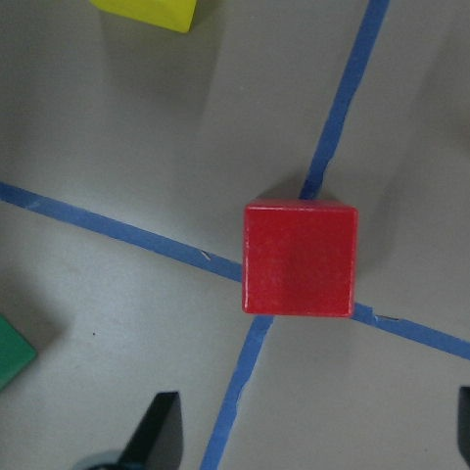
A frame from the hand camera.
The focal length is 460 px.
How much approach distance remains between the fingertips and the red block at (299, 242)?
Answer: Looks like 4 cm.
